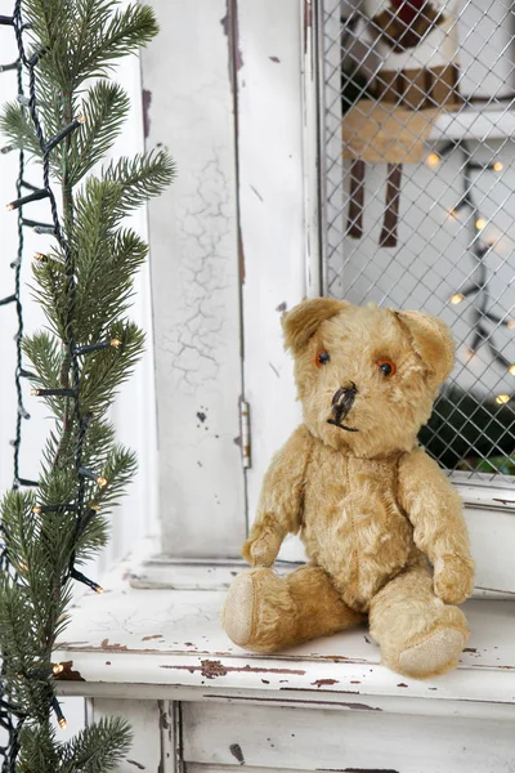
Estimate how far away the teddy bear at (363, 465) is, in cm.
150.3
